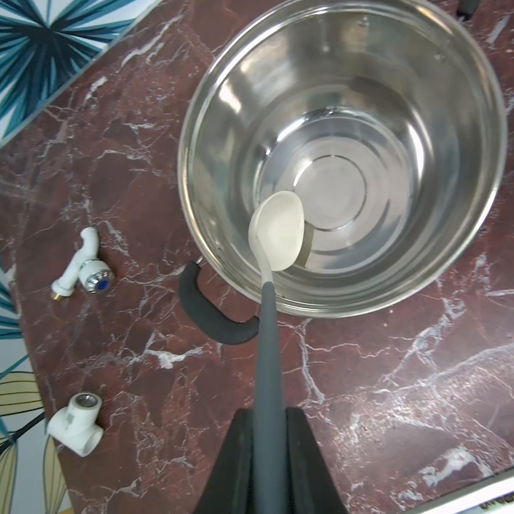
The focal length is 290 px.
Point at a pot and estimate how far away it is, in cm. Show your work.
Position in the image: (449, 200)
Edge pixels: (177, 159), (505, 159)
Span in pixels = 505 - 177 = 328 px
Physical span ≈ 25.8 cm
Depth = focal length · physical span / span in pixels = 290 · 25.8 / 328 = 22.8 cm
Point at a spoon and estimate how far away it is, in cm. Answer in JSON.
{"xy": [278, 229], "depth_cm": 29.7}
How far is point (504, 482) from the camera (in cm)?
27.7
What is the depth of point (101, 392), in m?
0.407
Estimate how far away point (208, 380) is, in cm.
36.6
